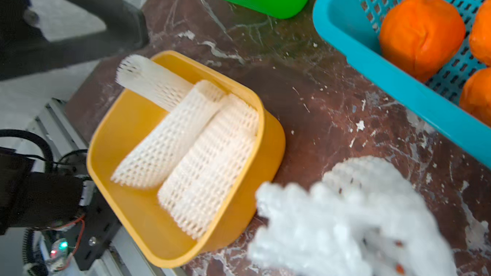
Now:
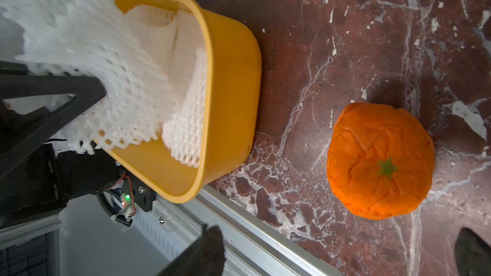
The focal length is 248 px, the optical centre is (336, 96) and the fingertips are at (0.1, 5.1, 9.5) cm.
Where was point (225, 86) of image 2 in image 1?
[256, 170]
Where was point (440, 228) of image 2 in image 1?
out of view
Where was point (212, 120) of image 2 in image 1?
[233, 198]
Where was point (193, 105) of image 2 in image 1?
[214, 174]
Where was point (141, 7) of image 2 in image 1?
[205, 81]
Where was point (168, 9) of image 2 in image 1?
[221, 89]
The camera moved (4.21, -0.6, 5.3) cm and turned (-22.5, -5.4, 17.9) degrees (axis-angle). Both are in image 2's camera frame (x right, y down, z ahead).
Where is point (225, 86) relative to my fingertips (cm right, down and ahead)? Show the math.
Same point in image 1: (256, 170)
Lens distortion: small
With the camera's turn undone = (256, 170) rotated by (22.5, 5.4, -17.9) degrees = (294, 87)
Shift in x = 294 − 225 = 69 px
Pixels from centre = 294 − 336 = -42 px
Depth = (focal length × move right − pixels from centre × move ahead) ÷ shift = (248 × 4.21 − (-42) × 5.3) ÷ 69 = (1044.08 − (-222.6)) ÷ 69 = 1266.68 ÷ 69 = 18.4 cm
Right of the camera = (x − centre x) × depth ÷ focal length = (225 − 336) × 18.4 ÷ 248 = -8.2 cm
Down from the camera = (y − centre y) × depth ÷ focal length = (86 − 96) × 18.4 ÷ 248 = -0.7 cm
From the fingertips = (right, down, depth) − fingertips = (-8.2, -0.7, 18.4) − (0.1, 5.1, 9.5) = (-8.3, -5.8, 8.9) cm
Would closing now pinch that exact spot? no
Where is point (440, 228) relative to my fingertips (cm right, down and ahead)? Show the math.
Same point in image 1: out of view, so can't triangulate
Estimated depth ≈ 17.2 cm
Right of the camera ≈ 7.2 cm
Down from the camera ≈ 8.5 cm
From the fingertips = (right, down, depth) − fingertips = (7.2, 8.5, 17.2) − (0.1, 5.1, 9.5) = (7.1, 3.4, 7.7) cm
Would closing now pinch that exact spot? no
